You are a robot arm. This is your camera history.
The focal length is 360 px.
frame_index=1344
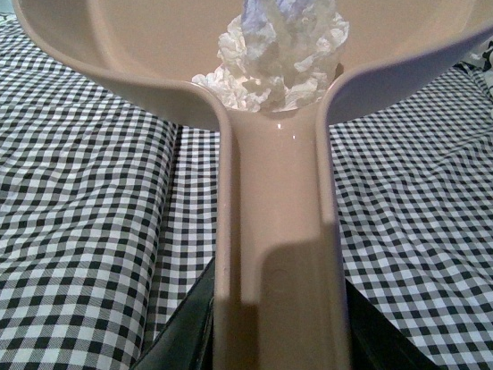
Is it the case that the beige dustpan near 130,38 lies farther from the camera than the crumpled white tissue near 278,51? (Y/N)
Y
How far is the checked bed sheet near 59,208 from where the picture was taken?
Relative to the camera, the checked bed sheet near 59,208 sits at a depth of 43.0 cm.
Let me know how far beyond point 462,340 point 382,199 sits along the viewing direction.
The depth of point 382,199 exceeds that of point 462,340 by 16.9 cm.
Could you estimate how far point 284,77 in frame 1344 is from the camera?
The distance between the camera and point 284,77 in frame 1344 comes out to 12.5 cm.
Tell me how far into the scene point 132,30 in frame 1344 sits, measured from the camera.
Seen from the camera, point 132,30 in frame 1344 lies at a depth of 18.6 cm.
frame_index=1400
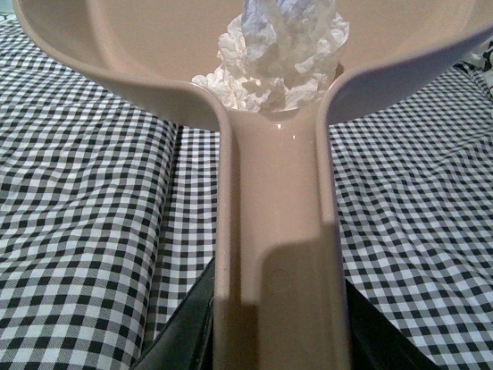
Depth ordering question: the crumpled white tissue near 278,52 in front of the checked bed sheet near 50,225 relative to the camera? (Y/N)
Y
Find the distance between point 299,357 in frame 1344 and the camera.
The camera sees point 299,357 in frame 1344 at a depth of 7.9 cm.
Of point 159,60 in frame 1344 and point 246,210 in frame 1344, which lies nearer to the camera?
Comparing point 159,60 in frame 1344 and point 246,210 in frame 1344, the smaller distance from the camera belongs to point 246,210 in frame 1344.
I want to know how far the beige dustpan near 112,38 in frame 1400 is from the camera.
Looking through the camera, the beige dustpan near 112,38 in frame 1400 is about 18.4 cm away.
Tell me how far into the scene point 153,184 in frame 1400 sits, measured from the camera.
Seen from the camera, point 153,184 in frame 1400 lies at a depth of 48.4 cm.
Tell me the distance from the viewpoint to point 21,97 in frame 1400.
Along the camera's viewing axis, point 21,97 in frame 1400 is 60.4 cm out.
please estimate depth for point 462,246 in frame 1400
From the look of it, point 462,246 in frame 1400 is 48.6 cm from the camera.
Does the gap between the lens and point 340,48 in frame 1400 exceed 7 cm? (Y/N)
Y
